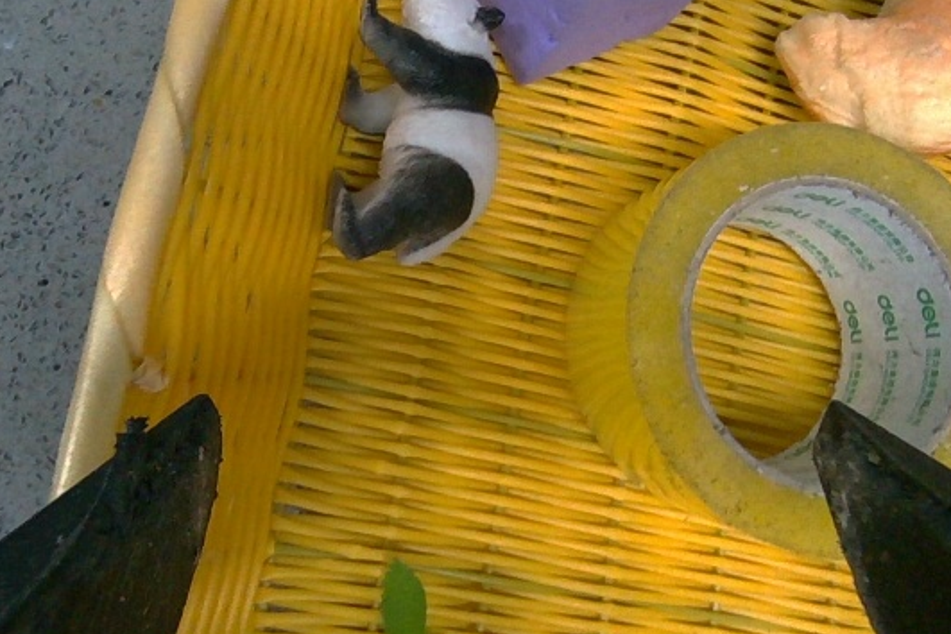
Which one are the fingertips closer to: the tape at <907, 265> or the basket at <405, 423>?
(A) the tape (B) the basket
(B) the basket
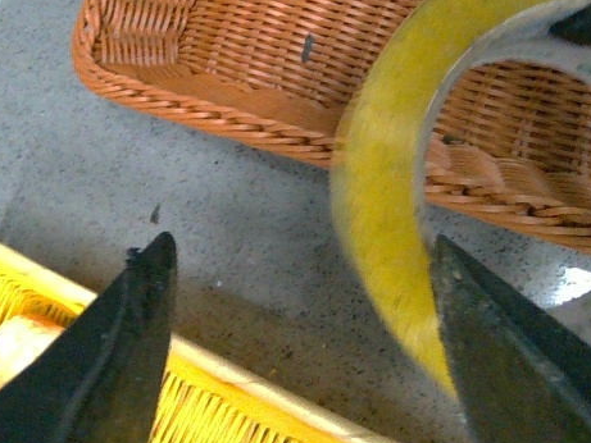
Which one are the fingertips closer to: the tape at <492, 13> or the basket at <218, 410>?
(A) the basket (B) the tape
(B) the tape
